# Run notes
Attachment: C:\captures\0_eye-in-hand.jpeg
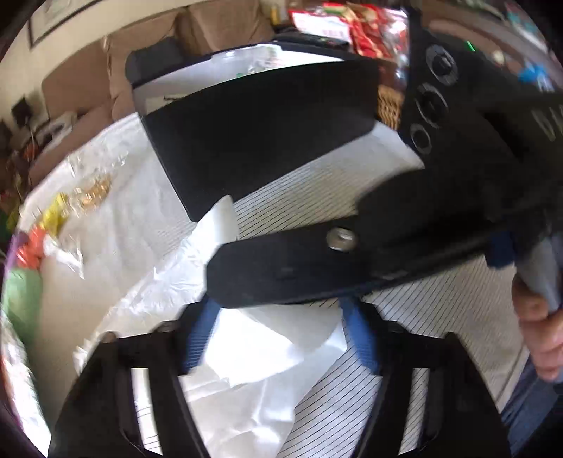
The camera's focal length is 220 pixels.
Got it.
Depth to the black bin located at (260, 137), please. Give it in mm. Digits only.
187
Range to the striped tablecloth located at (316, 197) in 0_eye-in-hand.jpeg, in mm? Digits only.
232
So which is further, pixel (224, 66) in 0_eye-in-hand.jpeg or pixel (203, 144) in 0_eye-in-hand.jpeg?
pixel (224, 66) in 0_eye-in-hand.jpeg
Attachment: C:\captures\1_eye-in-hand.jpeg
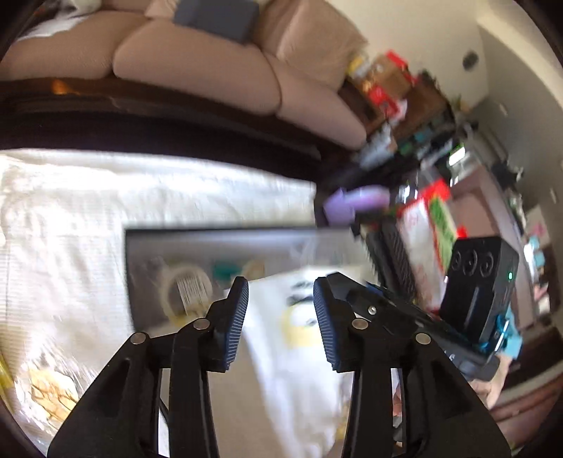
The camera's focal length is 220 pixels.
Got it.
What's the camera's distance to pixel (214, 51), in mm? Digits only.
556
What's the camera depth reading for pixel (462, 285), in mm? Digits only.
139
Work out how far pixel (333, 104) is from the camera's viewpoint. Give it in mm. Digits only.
989
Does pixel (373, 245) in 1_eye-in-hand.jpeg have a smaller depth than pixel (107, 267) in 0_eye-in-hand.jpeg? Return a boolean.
False
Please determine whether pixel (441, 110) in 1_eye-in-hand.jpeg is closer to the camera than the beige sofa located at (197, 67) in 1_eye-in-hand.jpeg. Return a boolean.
False
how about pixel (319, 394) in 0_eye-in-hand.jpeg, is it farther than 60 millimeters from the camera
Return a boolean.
True
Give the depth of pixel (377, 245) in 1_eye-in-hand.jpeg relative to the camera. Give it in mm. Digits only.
316
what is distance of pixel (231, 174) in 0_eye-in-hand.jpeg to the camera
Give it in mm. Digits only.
195
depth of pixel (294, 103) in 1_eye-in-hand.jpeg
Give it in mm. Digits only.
779
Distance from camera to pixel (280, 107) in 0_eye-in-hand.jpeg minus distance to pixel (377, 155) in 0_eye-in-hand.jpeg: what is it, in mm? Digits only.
-97
